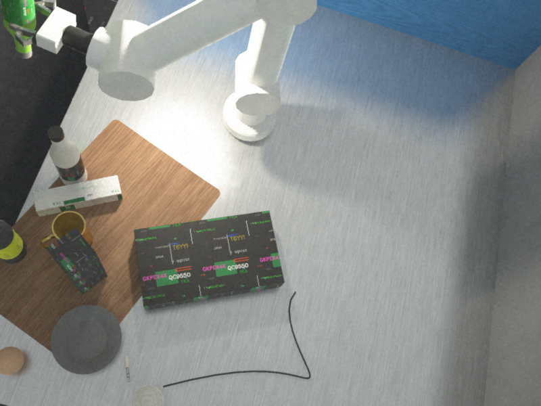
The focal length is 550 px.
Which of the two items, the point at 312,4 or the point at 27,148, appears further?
the point at 27,148

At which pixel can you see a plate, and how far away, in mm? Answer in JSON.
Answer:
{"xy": [86, 339], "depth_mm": 1195}

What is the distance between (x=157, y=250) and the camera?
4.067 feet

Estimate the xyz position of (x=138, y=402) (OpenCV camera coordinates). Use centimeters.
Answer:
(-26.9, 40.9, 111.6)

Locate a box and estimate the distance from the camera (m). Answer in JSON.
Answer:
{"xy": [77, 195], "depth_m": 1.266}

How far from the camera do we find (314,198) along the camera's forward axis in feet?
4.62

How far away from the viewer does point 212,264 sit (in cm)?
124.9

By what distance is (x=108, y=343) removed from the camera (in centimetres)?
119.7

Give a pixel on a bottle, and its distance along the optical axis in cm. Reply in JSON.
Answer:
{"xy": [21, 18], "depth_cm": 103.4}

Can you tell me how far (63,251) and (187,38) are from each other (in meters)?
0.47

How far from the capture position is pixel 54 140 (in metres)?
1.11

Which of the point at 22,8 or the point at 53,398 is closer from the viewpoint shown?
the point at 22,8

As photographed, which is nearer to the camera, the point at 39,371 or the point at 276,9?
the point at 276,9

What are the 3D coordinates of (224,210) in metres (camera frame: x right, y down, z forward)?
(-0.113, 0.019, 1.356)

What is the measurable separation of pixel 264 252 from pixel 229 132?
348 mm

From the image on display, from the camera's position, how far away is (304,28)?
1589mm

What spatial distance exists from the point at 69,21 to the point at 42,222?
1.542ft

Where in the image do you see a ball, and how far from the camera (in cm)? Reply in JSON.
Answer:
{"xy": [11, 360], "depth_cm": 111.2}

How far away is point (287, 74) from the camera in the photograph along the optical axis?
5.003ft

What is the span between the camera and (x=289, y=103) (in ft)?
4.90

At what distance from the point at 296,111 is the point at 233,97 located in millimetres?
179
